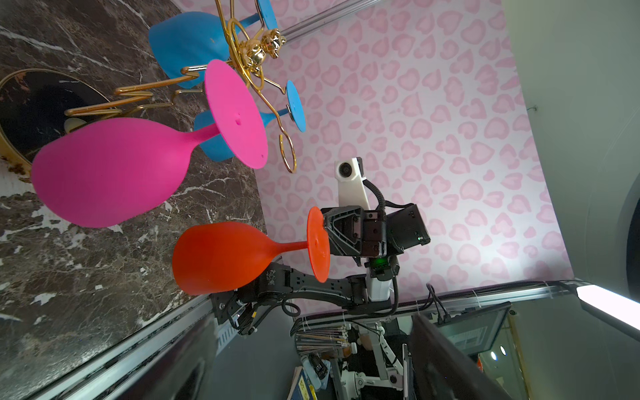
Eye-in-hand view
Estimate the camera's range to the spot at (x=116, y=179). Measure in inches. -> ~7 inches.
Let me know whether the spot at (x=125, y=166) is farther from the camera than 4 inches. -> Yes.
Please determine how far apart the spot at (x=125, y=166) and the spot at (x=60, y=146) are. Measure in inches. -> ~2 inches.
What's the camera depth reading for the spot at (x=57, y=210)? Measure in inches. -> ~7 inches.
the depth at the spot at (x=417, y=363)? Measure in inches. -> ~4 inches.
